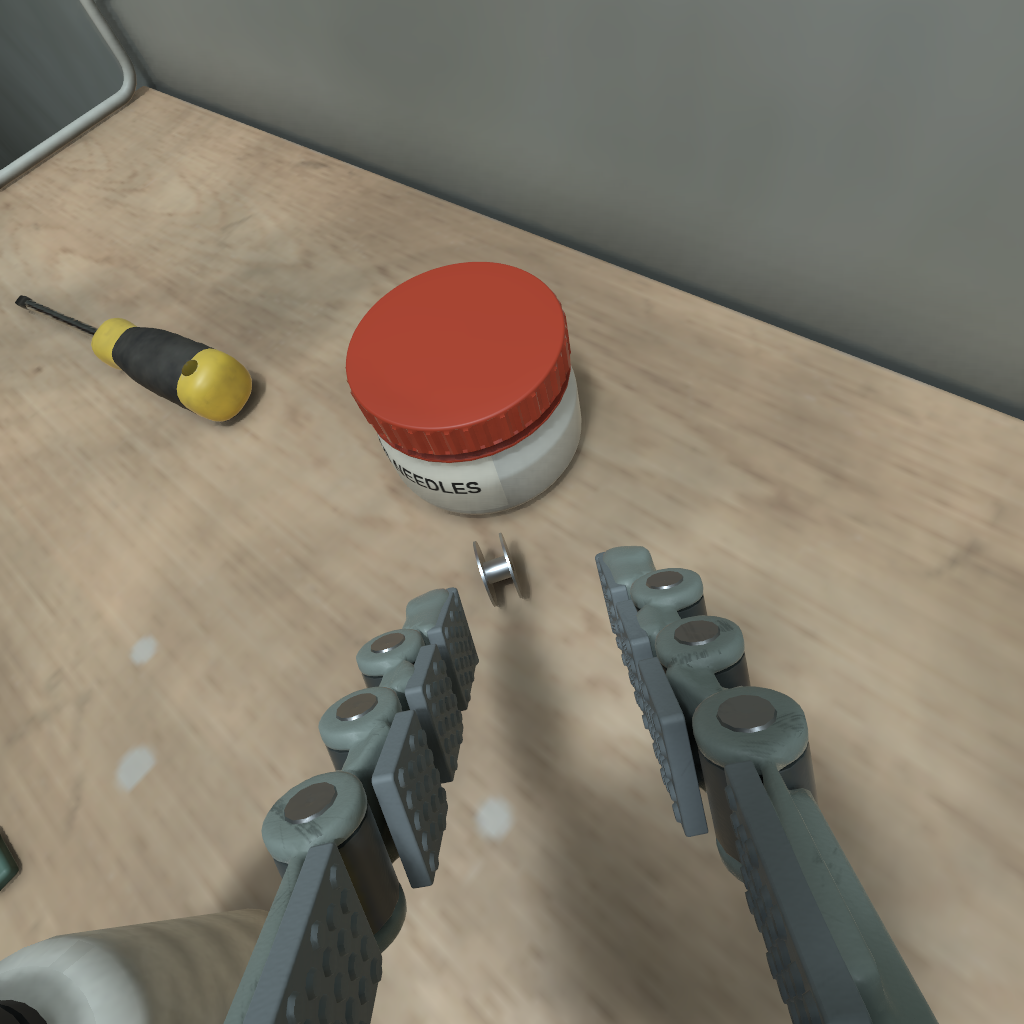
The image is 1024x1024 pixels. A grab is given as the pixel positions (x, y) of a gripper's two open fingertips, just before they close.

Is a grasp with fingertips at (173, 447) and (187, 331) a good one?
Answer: Yes

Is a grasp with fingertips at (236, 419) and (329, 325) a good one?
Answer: No

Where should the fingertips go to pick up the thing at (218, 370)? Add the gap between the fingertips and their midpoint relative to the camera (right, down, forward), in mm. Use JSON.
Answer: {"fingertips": [[140, 415], [207, 343]], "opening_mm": 52, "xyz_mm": [-175, -69, 328]}

